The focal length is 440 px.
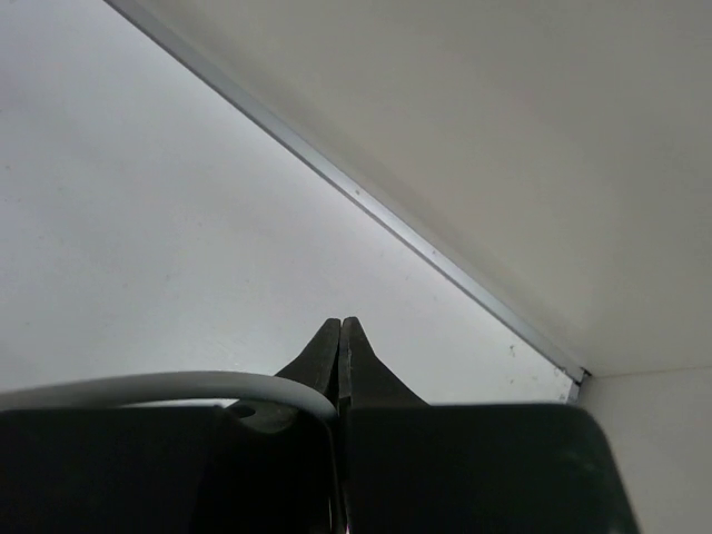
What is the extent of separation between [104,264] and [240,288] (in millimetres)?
127

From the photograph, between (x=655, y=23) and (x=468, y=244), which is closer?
(x=655, y=23)

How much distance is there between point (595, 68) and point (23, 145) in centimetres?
50.2

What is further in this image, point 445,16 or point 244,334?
point 244,334

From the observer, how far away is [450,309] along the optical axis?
0.558m

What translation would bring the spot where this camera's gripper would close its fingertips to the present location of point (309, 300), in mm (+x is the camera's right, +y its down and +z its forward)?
(-48, 14, 332)

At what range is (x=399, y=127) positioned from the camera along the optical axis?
0.475 meters

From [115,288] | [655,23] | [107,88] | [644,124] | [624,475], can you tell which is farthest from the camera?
[624,475]

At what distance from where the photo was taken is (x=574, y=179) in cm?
41.8

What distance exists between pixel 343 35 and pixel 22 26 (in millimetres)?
323

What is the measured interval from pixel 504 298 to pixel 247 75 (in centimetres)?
43.8

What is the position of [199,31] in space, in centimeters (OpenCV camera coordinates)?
(-18.6, -28.0, 51.1)

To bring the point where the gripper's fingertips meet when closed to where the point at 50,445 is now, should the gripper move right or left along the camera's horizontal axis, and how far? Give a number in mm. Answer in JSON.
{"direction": "left", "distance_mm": 18}

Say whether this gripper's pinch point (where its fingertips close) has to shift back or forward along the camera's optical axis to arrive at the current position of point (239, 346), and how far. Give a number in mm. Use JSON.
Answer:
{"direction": "forward", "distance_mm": 287}

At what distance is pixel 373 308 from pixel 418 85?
0.244 meters

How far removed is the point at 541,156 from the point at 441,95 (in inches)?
4.41

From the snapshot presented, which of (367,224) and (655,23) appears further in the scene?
(367,224)

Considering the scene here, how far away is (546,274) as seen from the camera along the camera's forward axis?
538 mm

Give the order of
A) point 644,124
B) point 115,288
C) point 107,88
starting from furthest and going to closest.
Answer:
point 107,88 → point 115,288 → point 644,124

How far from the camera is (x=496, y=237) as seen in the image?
20.94 inches

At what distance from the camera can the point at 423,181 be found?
522 mm

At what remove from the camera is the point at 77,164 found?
42.1 cm

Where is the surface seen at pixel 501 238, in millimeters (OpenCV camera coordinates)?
(172, -38, 530)

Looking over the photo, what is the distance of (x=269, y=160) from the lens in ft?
1.678

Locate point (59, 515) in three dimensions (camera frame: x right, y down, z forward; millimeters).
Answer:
(-20, 17, 29)

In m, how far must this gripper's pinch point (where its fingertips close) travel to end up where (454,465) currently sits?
0.119

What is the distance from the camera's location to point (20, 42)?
431mm
